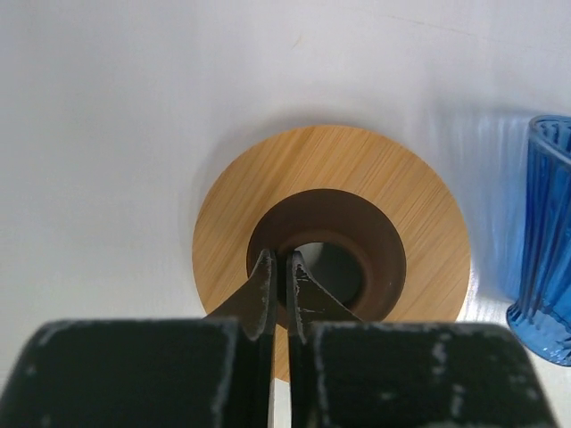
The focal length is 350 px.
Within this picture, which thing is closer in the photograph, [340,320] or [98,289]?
[340,320]

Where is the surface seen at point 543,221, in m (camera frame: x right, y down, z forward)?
(0.106, 0.002, 0.143)

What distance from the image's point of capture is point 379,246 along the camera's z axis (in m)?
0.136

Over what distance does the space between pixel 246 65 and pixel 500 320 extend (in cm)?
16.4

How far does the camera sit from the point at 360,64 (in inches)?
5.75

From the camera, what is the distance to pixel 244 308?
8.7 centimetres

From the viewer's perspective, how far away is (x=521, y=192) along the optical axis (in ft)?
0.496

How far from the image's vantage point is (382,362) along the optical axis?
0.106 feet

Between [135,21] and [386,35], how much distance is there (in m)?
0.108

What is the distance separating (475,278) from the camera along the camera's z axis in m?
0.160

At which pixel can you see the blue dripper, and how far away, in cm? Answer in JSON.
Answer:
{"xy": [544, 267], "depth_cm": 14.3}

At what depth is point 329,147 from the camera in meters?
0.139

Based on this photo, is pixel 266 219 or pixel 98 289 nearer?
pixel 266 219

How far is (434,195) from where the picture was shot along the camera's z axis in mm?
136

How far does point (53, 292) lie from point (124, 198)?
0.066 metres

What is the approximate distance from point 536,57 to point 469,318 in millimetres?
116

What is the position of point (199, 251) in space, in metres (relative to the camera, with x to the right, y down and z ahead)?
(-0.040, 0.016, 0.155)

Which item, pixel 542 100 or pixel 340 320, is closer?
pixel 340 320
